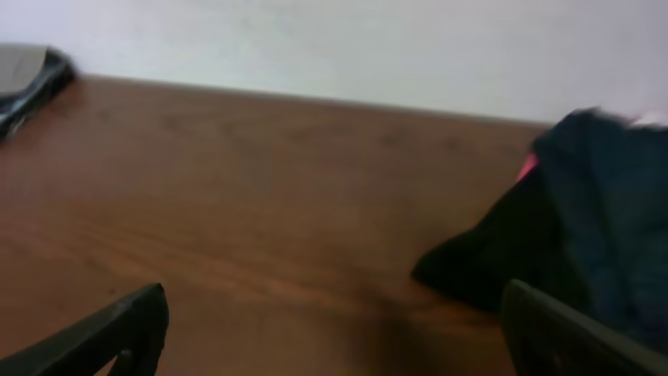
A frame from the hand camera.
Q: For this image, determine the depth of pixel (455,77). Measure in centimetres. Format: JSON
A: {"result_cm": 49.5}
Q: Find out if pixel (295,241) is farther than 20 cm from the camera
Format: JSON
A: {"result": true}
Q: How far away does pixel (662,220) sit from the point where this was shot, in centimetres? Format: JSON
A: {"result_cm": 31.0}
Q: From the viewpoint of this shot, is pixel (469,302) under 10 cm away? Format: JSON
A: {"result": false}
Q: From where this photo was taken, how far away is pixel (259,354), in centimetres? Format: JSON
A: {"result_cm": 28.5}
